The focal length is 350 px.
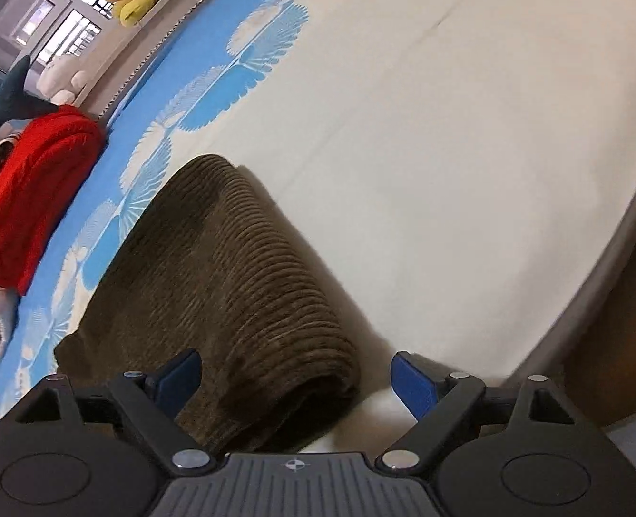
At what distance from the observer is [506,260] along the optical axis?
0.496ft

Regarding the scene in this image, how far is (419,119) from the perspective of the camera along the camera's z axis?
21.9 cm

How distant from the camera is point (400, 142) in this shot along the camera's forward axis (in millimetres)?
221

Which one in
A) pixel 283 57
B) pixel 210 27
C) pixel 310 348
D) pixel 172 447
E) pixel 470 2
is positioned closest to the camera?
pixel 172 447

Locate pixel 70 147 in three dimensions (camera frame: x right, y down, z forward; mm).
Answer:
(-673, -314, 772)

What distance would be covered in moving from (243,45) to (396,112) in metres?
0.399

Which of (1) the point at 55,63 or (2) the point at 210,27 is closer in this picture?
(2) the point at 210,27

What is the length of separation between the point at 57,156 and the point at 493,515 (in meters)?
1.077

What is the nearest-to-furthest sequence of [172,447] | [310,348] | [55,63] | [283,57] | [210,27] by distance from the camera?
[172,447] → [310,348] → [283,57] → [210,27] → [55,63]

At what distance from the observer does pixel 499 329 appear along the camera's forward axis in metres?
0.141

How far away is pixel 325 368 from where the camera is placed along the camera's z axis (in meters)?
0.131

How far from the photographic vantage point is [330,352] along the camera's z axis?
0.134 metres

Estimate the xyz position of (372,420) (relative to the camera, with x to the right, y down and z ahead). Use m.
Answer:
(0.026, 0.075, 0.154)

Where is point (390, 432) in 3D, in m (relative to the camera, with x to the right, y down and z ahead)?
(0.034, 0.079, 0.148)

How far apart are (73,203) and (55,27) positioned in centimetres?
165.3

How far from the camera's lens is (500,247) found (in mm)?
155

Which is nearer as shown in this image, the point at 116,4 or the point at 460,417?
the point at 460,417

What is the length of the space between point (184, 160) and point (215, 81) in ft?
0.559

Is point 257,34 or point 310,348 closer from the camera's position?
point 310,348

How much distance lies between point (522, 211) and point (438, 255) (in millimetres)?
50

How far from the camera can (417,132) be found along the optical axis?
0.216m

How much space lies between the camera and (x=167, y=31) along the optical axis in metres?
1.135

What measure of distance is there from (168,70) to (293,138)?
2.369 feet
